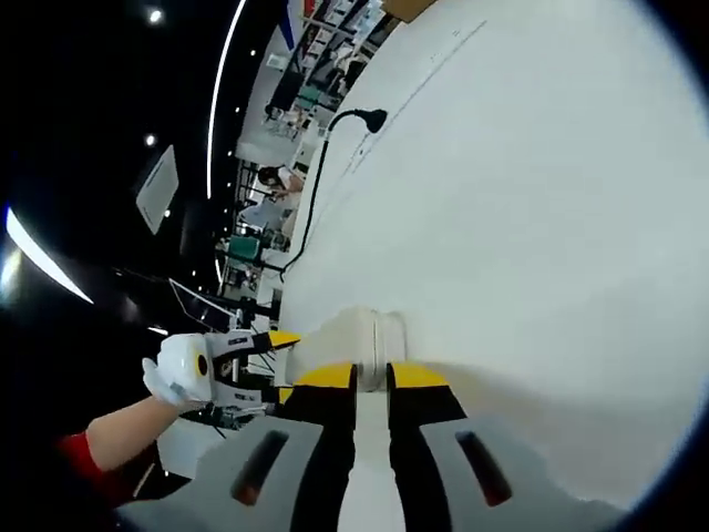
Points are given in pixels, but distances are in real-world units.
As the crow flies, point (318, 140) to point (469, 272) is three thousand six hundred ninety millimetres.
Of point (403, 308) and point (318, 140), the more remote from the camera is point (318, 140).
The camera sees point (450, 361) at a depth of one hundred sixteen millimetres.
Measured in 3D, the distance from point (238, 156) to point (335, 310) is five thousand six hundred twenty-three millimetres.
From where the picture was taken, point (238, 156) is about four thousand four hundred forty-six millimetres away.
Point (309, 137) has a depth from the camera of three thousand one hundred eighty-seven millimetres.
